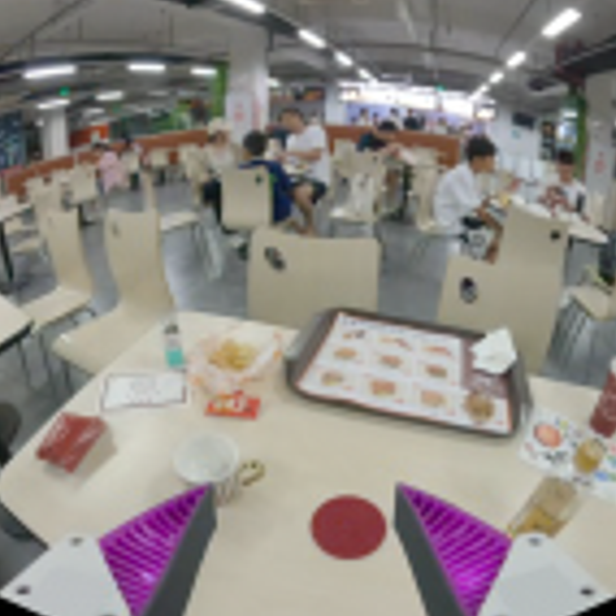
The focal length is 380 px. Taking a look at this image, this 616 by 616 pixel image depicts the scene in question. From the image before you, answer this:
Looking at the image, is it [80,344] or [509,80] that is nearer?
[80,344]

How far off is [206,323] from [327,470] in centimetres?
45.4

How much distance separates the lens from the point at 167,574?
0.074m

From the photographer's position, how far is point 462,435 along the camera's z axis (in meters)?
0.524

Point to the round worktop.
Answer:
(258, 453)

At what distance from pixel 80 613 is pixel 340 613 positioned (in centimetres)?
35.8

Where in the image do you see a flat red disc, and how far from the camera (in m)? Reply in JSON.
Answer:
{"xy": [349, 527], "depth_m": 0.392}

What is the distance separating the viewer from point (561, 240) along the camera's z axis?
1.507 m

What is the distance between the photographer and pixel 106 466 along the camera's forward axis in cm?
45.3

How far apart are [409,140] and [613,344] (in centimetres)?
411.9

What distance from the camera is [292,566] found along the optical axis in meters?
0.346

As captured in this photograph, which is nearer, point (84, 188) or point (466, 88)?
point (84, 188)

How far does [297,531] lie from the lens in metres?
0.388

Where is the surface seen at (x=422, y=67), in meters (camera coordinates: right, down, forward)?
(2.304, -5.026, 6.332)

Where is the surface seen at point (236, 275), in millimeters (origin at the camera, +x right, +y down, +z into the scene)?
(-593, -278, 3114)

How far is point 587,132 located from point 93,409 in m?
7.422

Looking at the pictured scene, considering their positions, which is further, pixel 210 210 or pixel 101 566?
pixel 210 210

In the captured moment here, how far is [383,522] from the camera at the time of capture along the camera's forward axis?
15.58 inches

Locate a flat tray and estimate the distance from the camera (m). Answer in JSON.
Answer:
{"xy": [401, 370], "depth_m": 0.656}

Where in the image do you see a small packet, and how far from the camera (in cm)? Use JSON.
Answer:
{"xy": [232, 405], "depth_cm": 57.1}

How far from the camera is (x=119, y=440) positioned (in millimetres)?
500
